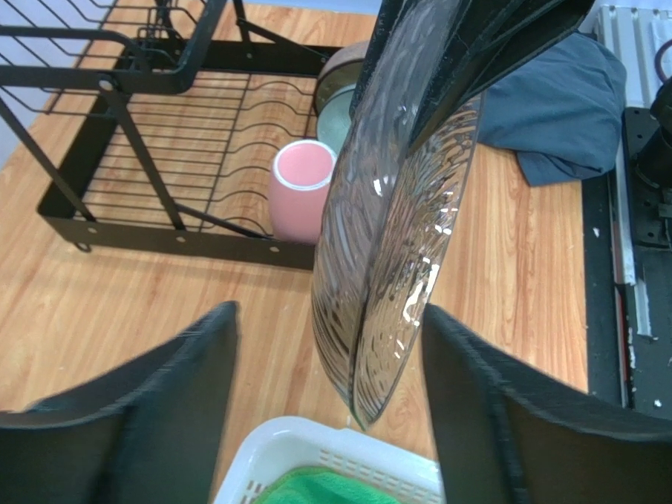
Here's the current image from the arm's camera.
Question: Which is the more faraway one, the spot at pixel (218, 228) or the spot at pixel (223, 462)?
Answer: The spot at pixel (218, 228) is more distant.

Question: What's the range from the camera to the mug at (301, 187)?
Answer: It's about 41 cm away.

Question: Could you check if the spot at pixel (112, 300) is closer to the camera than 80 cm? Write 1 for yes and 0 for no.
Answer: 1

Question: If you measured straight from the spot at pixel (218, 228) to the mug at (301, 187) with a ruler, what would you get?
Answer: 16 cm

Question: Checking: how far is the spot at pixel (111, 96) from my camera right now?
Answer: Looks like 32 cm.

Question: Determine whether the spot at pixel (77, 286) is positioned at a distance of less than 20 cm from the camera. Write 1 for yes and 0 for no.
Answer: 0

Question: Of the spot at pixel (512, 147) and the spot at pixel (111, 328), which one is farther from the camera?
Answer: The spot at pixel (512, 147), by depth.

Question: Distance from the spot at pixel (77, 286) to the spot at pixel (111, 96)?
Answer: About 27 cm apart.

